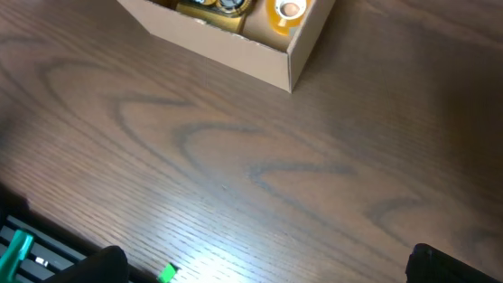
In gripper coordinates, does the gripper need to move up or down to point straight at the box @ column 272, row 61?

Up.

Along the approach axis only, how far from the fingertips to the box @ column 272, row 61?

207 mm.

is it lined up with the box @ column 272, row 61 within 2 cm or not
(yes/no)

No.

